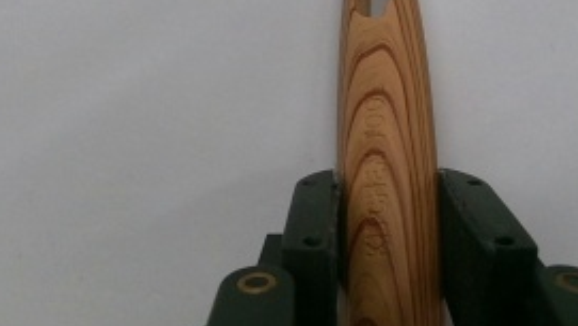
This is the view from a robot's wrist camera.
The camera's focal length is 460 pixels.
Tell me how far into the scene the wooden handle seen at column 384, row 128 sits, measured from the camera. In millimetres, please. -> about 91 millimetres
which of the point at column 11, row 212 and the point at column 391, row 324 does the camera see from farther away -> the point at column 11, row 212
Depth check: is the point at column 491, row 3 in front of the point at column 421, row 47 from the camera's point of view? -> no
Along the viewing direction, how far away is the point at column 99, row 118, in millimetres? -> about 129 millimetres
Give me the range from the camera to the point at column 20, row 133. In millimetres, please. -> about 131 millimetres
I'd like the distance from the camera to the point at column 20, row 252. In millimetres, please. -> about 122 millimetres
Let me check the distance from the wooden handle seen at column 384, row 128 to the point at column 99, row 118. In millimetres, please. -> about 79 millimetres
